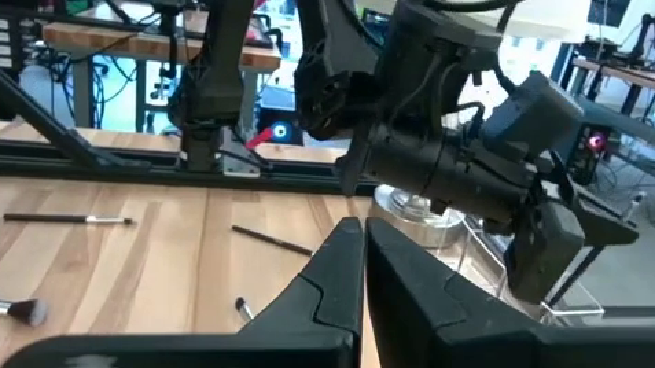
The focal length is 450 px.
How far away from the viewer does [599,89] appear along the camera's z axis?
363.5 cm

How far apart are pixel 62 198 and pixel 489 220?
1.612ft

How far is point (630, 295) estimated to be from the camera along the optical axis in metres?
2.071

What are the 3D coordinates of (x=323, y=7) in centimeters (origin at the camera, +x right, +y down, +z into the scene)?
(-0.3, -14.3, 35.5)

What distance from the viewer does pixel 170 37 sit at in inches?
58.74

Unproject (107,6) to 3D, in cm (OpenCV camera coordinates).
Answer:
(-85.9, -69.5, 170.7)

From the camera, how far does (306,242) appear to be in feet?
1.788

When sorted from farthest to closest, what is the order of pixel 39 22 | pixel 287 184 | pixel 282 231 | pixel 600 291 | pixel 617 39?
pixel 617 39 → pixel 600 291 → pixel 39 22 → pixel 287 184 → pixel 282 231

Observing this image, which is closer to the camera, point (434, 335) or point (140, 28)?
point (434, 335)

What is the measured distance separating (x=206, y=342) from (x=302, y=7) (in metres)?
0.369

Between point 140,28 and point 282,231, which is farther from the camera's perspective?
point 140,28

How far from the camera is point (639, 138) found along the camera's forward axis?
295.6 cm

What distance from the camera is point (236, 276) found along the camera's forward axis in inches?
18.37

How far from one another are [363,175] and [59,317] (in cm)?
28.4

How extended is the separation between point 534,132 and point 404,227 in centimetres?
29.3

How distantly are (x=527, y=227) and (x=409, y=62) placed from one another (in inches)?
5.03

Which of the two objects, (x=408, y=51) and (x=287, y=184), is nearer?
(x=408, y=51)

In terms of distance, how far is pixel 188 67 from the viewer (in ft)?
1.815

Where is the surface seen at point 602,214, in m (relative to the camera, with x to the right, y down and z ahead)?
(0.193, 0.022, 0.313)

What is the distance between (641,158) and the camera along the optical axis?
3.170m

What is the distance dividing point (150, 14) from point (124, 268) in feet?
4.882

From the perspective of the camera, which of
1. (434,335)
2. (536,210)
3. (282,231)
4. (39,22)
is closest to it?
(434,335)

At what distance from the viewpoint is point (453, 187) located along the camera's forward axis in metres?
0.311
